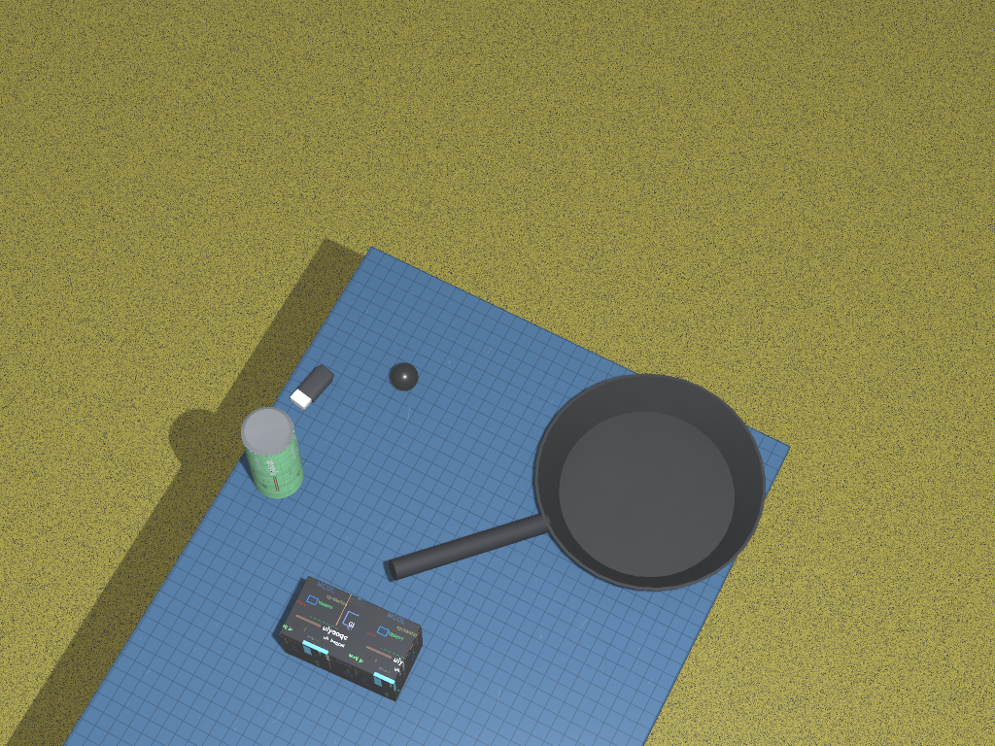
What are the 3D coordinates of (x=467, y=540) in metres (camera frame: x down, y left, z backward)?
(0.170, 0.030, -1.933)

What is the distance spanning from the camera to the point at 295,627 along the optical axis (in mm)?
1881

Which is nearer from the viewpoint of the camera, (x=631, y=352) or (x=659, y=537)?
(x=659, y=537)

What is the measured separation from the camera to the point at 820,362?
2.951 meters

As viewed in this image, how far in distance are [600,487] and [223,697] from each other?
0.448m

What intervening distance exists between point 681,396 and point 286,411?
424mm

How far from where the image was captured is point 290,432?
1.898m

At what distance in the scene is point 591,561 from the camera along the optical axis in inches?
77.47

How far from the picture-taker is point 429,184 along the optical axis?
3.064 metres

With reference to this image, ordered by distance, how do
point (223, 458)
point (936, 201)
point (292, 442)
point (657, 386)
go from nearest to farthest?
point (292, 442) < point (657, 386) < point (223, 458) < point (936, 201)

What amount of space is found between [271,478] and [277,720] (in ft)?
0.800

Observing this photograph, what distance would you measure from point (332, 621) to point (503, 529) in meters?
0.199

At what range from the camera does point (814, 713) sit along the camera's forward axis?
107.54 inches

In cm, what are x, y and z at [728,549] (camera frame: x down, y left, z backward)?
(18.2, -23.8, -196.9)

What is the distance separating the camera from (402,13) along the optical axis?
3.193 m

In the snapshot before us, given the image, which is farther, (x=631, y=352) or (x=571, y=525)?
(x=631, y=352)

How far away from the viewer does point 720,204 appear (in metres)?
3.059
